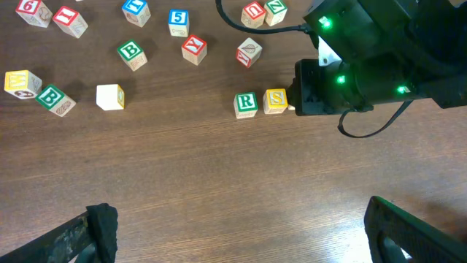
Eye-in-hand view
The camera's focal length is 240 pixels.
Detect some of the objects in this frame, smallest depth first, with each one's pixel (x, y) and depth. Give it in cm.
- wooden alphabet block: [54, 100], 33.2 cm
- wooden alphabet block: [23, 84], 33.4 cm
- wooden alphabet block: [109, 97], 34.2 cm
- wooden alphabet block: [245, 104], 35.9 cm
- wooden alphabet block: [130, 52], 36.4 cm
- wooden alphabet block: [275, 101], 36.4 cm
- wooden alphabet block: [69, 20], 36.8 cm
- wooden alphabet block: [194, 50], 37.5 cm
- wooden alphabet block: [249, 50], 38.3 cm
- wooden alphabet block: [179, 24], 38.5 cm
- wooden alphabet block: [253, 16], 40.4 cm

